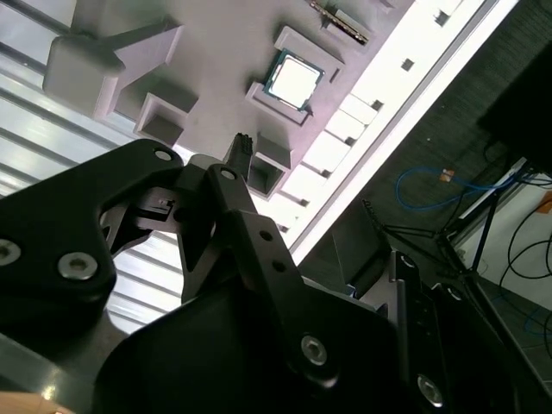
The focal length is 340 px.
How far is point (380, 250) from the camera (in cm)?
12.5
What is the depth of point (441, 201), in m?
1.35
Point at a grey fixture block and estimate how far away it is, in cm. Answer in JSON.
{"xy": [272, 163], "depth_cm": 28.4}
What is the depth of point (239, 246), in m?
0.09
